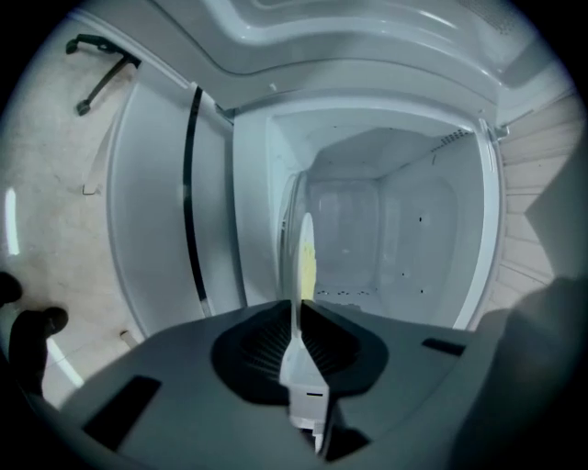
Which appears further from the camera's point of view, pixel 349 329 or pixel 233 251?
pixel 233 251

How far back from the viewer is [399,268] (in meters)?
0.200

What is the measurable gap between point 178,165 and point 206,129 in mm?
41

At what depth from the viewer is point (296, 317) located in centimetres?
10.0

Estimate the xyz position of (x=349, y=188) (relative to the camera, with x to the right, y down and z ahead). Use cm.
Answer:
(11.3, -8.9, 27.5)

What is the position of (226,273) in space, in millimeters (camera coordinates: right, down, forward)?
(-69, 42, 126)

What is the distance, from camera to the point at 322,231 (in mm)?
303

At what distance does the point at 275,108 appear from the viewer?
0.083m

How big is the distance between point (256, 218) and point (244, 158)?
1.97 inches

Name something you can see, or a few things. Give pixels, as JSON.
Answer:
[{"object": "plate", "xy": [302, 247]}]

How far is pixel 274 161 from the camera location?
106mm

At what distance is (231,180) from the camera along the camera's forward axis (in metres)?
0.123

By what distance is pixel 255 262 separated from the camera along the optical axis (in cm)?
11.5

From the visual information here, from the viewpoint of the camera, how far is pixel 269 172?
9.9 centimetres

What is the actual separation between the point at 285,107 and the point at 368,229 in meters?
0.270

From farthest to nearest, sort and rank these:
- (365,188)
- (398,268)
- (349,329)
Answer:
1. (365,188)
2. (398,268)
3. (349,329)

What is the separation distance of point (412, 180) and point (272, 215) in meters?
0.211

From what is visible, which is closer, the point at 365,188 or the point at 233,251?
the point at 233,251
